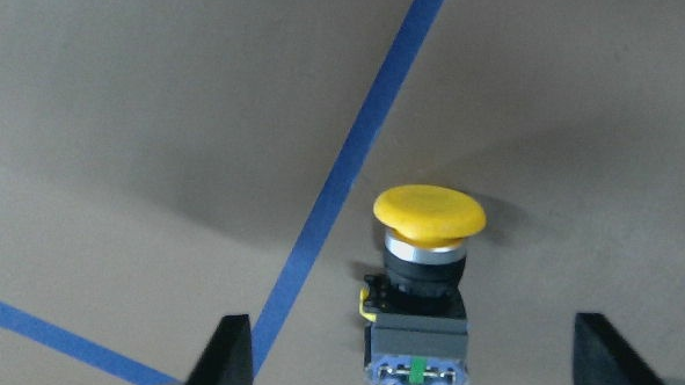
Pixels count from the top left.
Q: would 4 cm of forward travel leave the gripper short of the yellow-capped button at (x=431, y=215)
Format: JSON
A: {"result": false}
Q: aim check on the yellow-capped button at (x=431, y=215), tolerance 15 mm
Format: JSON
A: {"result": false}
